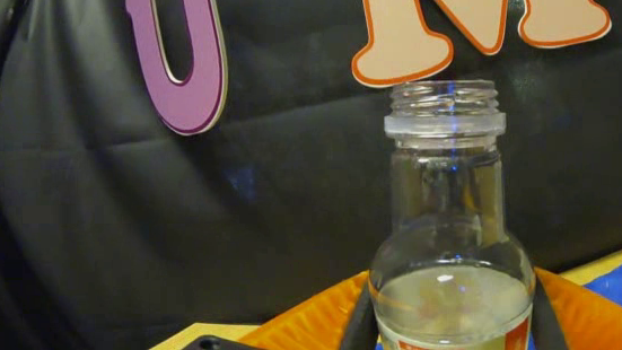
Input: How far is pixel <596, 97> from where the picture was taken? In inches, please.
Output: 12.4 inches
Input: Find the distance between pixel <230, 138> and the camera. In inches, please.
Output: 17.6 inches
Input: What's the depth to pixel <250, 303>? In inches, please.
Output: 19.6 inches
